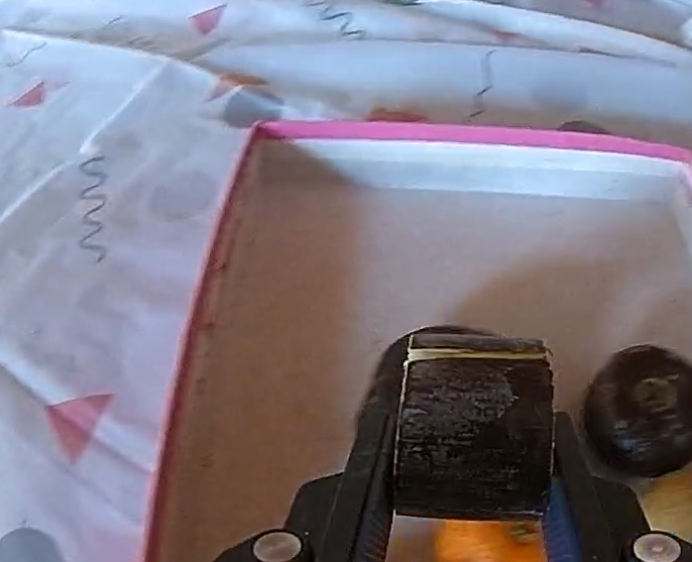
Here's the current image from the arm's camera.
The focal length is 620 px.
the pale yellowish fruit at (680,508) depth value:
141 mm
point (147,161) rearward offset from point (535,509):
176 mm
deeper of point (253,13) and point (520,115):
point (253,13)
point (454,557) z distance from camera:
136 mm
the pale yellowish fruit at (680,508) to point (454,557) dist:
64 mm
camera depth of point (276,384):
197 mm
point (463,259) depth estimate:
229 mm
